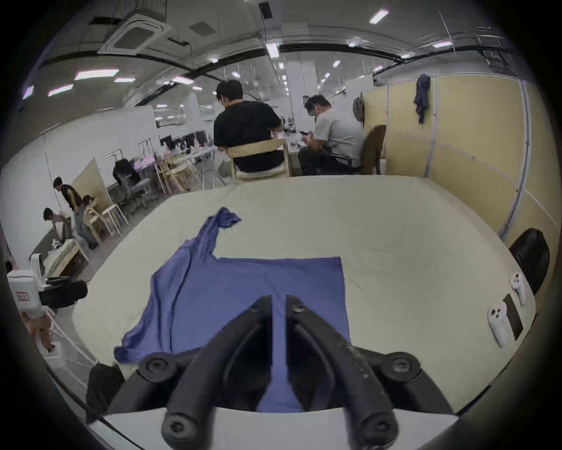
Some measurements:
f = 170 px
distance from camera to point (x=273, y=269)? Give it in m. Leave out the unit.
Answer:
0.44
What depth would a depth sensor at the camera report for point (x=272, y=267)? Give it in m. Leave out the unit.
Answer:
0.45
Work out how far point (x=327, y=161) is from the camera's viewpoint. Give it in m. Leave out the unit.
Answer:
1.32
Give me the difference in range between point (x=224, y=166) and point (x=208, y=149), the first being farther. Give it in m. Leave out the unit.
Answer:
0.37
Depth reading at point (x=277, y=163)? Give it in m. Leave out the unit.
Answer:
1.43
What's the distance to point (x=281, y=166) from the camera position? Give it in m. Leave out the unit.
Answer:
1.45
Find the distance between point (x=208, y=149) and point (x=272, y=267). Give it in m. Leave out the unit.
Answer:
1.63
